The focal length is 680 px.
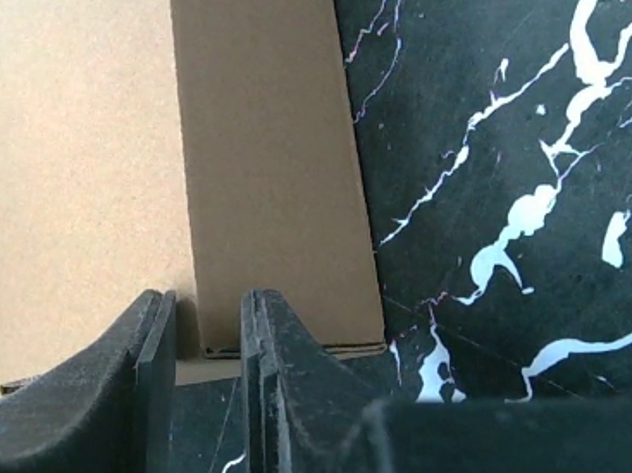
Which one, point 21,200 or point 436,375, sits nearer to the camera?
point 436,375

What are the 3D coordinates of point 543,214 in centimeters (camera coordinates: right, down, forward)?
(5.0, -0.5, 15.5)

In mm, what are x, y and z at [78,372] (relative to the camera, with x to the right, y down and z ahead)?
(-33, 19, 91)

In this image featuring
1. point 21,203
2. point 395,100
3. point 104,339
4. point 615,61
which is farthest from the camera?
point 21,203

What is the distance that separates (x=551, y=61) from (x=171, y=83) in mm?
86

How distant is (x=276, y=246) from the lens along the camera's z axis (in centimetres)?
16.1

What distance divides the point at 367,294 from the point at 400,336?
0.045 ft

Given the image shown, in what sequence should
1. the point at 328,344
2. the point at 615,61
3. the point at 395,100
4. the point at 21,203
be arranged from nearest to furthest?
the point at 615,61, the point at 328,344, the point at 395,100, the point at 21,203

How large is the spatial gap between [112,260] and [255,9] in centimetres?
7.6

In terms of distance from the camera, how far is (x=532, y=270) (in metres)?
0.156

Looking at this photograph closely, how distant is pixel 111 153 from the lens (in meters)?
0.173

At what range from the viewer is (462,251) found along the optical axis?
0.170 metres

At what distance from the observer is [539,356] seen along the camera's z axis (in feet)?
0.505

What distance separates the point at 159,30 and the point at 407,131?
0.070 meters

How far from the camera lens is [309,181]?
175mm

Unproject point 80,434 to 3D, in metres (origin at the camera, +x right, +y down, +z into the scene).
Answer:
(-0.024, 0.020, 0.066)

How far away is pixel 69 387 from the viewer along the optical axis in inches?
3.29

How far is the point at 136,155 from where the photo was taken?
16.4 centimetres

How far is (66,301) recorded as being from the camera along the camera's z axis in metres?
0.185

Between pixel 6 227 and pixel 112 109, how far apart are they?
0.254ft

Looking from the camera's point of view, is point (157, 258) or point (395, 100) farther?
point (395, 100)

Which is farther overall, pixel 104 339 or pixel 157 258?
pixel 157 258

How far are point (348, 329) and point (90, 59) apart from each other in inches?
4.06
